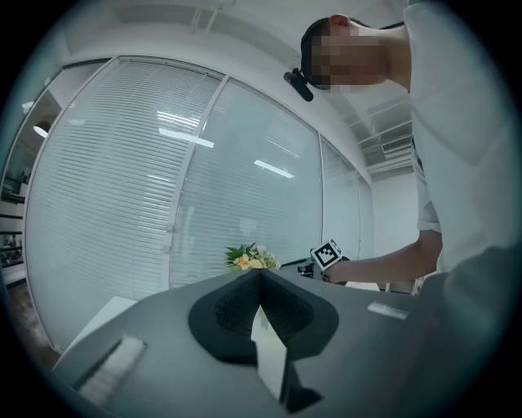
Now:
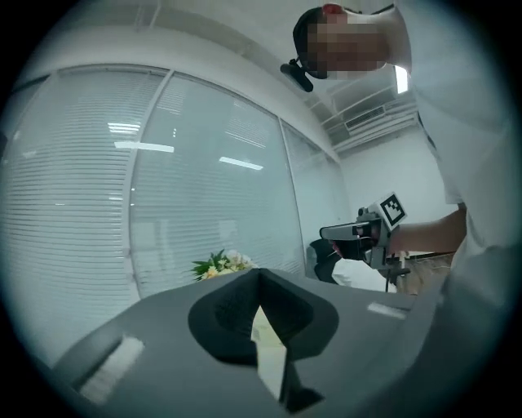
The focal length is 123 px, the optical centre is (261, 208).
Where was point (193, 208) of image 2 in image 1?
[235, 203]
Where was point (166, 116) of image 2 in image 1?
[222, 118]
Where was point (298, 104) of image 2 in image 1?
[339, 121]
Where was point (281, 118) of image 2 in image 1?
[320, 133]
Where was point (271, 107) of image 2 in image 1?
[312, 121]
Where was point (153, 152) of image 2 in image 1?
[208, 148]
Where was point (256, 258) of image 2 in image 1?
[280, 256]
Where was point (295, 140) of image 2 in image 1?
[331, 156]
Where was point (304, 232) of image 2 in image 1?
hidden
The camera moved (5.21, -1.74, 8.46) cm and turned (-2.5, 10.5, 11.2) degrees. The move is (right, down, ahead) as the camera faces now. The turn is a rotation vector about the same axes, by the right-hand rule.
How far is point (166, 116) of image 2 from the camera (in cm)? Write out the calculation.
In image 1: (222, 118)
Lens distortion: too large to triangulate
Depth: about 47.7 cm
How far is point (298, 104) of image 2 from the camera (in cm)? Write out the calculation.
In image 1: (339, 121)
Lens distortion: too large to triangulate
Depth: about 162.7 cm
